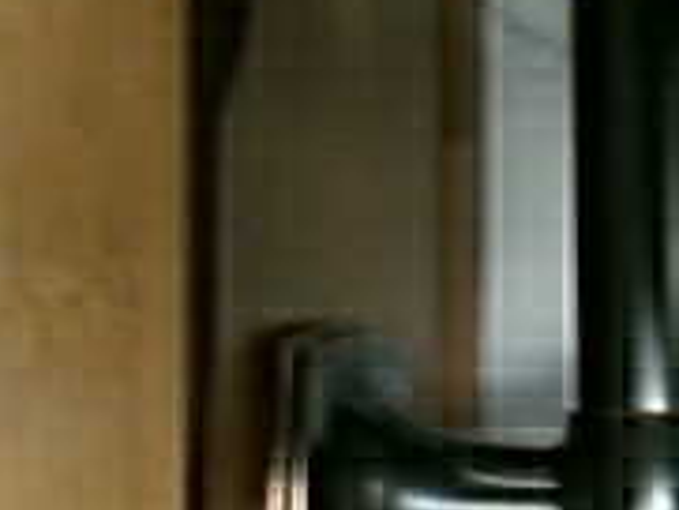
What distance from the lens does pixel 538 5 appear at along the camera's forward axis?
251mm

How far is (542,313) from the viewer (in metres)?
0.246

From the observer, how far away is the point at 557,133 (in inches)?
9.75

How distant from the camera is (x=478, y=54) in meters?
0.253

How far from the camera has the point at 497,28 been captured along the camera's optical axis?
0.254 m

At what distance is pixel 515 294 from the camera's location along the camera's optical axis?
24.9cm

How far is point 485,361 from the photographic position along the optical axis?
0.250 m

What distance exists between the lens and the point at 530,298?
9.74 inches

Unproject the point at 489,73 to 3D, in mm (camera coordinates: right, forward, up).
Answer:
(33, 254, 40)

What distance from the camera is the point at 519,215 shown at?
0.818ft

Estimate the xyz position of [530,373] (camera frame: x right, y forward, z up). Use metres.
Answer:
(0.041, 0.246, -0.026)
